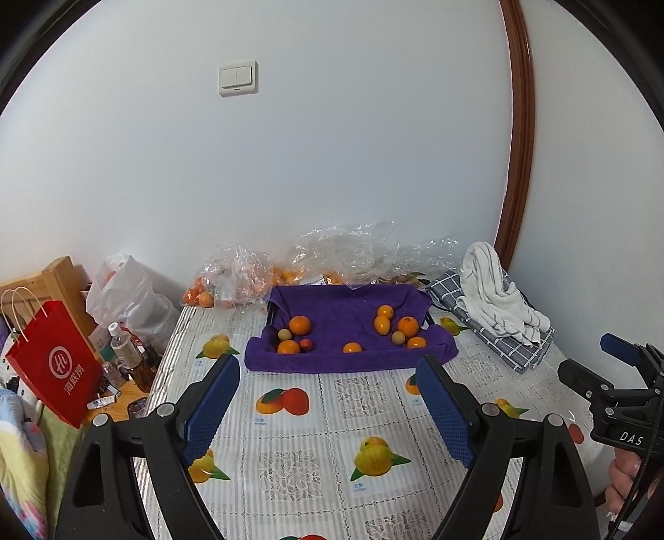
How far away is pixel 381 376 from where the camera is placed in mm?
413

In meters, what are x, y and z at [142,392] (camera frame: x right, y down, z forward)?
(-0.490, 0.275, 0.499)

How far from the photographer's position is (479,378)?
39.5 cm

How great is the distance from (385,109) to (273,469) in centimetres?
72.7

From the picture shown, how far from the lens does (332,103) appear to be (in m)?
0.468

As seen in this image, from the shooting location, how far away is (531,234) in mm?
592

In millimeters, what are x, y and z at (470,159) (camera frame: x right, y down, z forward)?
(400, -362, 569)

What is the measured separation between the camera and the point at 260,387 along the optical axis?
1.271 ft

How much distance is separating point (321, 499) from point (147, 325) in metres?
0.573

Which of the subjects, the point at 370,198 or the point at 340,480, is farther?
the point at 370,198

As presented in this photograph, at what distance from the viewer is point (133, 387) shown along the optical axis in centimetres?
50.7

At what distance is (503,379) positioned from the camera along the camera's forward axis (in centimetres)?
38.2

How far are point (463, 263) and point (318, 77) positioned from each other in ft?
1.917

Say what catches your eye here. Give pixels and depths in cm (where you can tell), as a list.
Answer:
- white towel [498, 299]: 46.1 cm
- small red fruit [306, 343]: 44.5 cm
- lone orange [352, 347]: 43.4 cm
- red paper bag [57, 374]
- purple towel [344, 315]: 53.9 cm

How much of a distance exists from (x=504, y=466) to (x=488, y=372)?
0.457 m

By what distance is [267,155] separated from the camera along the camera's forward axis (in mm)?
517

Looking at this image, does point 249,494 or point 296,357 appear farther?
point 296,357

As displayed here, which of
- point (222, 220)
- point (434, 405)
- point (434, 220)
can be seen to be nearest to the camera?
point (434, 405)
